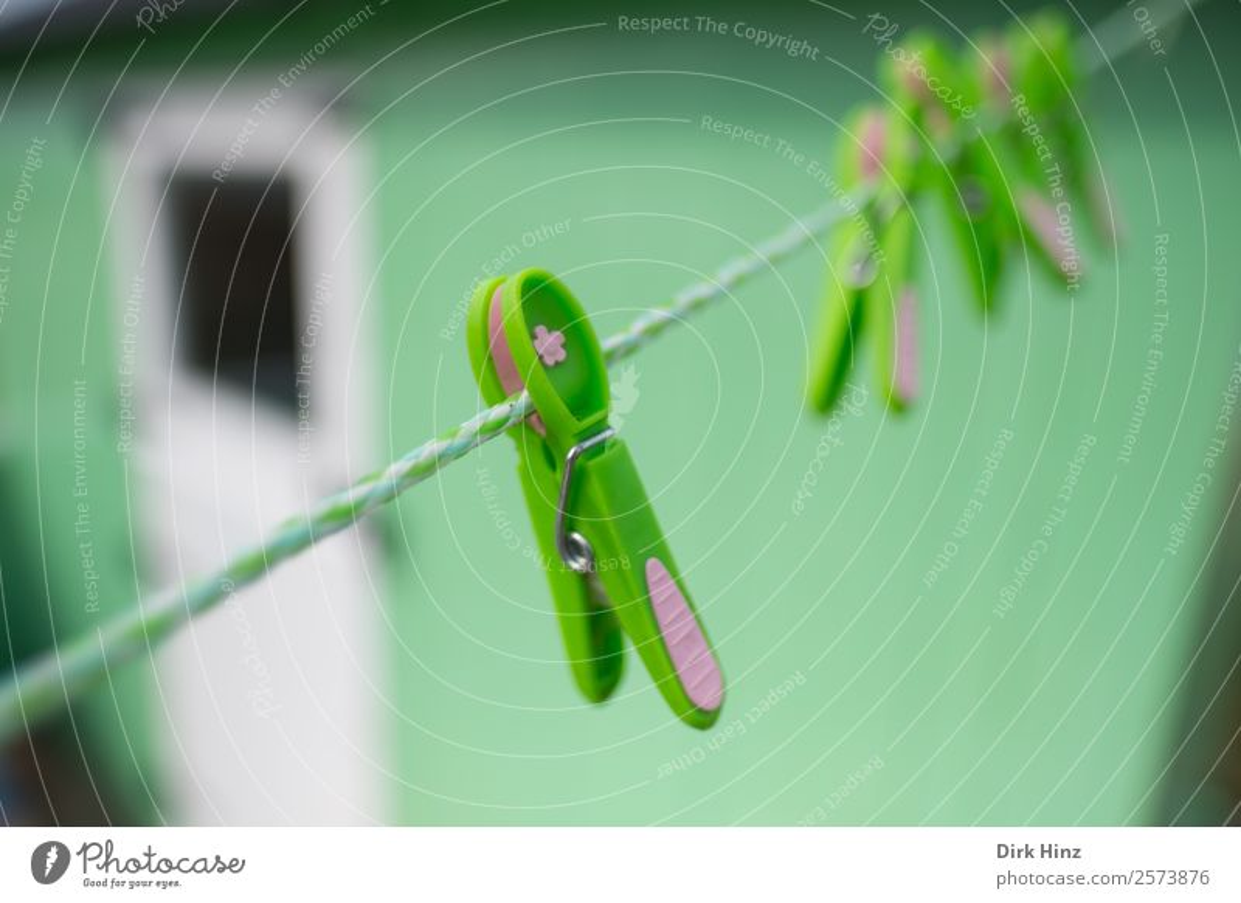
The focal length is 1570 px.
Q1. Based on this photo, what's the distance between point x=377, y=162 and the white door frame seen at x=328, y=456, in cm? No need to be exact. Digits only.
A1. 79

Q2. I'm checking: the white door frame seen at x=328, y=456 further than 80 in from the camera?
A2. yep

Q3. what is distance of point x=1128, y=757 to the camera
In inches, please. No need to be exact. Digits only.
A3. 152

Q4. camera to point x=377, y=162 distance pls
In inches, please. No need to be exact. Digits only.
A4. 146

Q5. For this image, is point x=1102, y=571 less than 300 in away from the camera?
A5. yep

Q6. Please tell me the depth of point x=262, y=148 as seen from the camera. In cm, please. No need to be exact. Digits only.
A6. 344

